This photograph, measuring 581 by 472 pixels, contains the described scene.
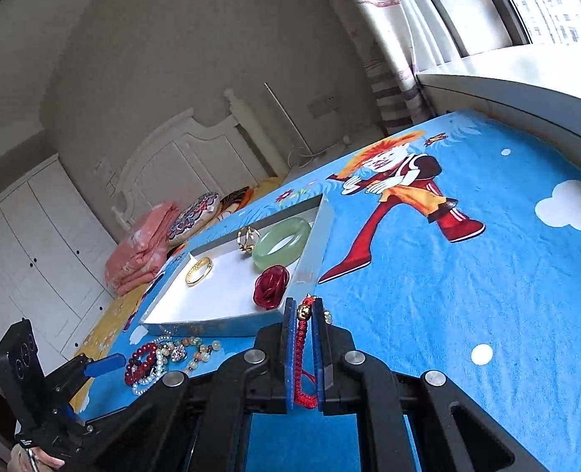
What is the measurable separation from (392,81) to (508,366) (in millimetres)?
937

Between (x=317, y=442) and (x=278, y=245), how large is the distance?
0.243m

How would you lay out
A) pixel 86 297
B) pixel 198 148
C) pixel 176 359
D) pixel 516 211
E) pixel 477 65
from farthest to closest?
pixel 86 297, pixel 198 148, pixel 477 65, pixel 176 359, pixel 516 211

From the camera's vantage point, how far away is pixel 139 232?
1.353 m

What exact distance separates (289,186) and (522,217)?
1.421 ft

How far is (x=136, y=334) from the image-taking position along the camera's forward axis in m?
0.396

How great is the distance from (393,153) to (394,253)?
228 mm

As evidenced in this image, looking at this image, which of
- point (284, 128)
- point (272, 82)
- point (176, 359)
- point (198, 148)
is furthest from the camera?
point (198, 148)

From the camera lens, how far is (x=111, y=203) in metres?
1.868

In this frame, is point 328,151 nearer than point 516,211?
No

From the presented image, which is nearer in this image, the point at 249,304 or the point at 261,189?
the point at 249,304

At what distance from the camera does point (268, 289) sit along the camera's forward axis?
225 mm

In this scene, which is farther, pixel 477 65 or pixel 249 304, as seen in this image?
pixel 477 65

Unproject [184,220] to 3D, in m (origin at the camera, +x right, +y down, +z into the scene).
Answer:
(-0.527, -0.079, 1.204)

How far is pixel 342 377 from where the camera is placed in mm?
71

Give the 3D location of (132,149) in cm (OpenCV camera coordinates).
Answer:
(-114.5, -62.6, 153.7)

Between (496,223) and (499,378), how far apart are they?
12.1 centimetres

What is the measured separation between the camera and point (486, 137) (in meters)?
0.242

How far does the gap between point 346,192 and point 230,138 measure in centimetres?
117.4

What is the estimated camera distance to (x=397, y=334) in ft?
0.464

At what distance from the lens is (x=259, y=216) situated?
0.477 metres

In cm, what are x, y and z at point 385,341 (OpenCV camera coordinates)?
(5.8, 6.6, 14.3)

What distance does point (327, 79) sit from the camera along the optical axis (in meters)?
1.075
